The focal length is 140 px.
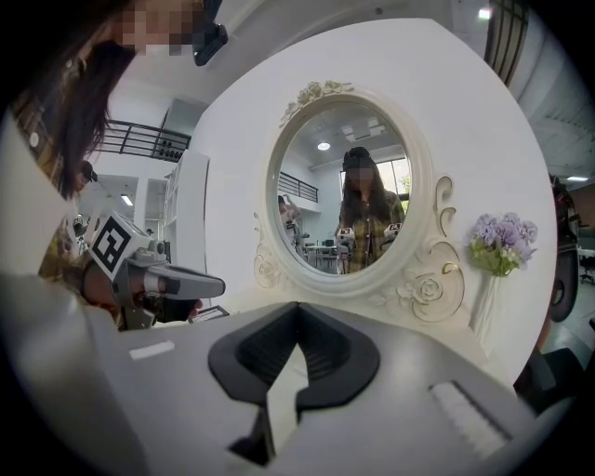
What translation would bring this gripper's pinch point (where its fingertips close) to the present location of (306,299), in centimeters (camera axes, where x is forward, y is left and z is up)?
(31.3, -2.0, -15.3)

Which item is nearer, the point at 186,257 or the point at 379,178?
the point at 379,178

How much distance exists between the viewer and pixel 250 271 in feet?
1.996

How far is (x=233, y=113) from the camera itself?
878 mm

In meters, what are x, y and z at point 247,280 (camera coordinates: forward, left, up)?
(0.627, 0.261, -0.218)

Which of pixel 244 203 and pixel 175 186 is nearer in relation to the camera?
pixel 244 203

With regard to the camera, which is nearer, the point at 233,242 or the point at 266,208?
the point at 266,208

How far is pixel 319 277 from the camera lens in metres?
0.393

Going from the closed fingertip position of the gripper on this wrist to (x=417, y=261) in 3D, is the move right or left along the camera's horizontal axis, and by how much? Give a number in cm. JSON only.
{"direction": "right", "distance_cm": 24.7}

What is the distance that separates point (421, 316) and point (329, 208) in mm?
369

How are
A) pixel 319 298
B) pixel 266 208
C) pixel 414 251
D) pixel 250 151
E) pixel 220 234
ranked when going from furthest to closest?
pixel 220 234 → pixel 250 151 → pixel 266 208 → pixel 319 298 → pixel 414 251

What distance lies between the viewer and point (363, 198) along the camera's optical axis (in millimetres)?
348

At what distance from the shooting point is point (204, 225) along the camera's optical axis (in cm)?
111.9

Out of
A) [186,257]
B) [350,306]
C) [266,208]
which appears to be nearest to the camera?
[350,306]

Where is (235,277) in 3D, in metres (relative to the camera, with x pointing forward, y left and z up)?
(0.715, 0.370, -0.237)

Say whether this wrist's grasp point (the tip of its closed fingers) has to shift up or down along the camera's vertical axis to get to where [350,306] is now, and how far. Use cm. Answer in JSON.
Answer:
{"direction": "down", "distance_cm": 13.5}

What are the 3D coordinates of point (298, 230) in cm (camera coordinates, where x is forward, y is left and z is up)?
(48.1, 1.2, 1.7)

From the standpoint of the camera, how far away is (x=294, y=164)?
496 millimetres

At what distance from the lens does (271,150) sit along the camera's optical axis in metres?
0.490

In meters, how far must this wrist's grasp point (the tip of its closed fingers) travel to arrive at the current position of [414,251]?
0.273

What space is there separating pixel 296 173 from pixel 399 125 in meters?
0.359

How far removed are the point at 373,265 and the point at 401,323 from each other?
0.514 feet

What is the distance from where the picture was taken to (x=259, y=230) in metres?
0.553

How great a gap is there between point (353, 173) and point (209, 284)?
0.414 m

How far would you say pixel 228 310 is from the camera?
1.624 ft

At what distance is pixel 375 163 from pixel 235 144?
872 millimetres

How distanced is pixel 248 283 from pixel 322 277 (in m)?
0.403
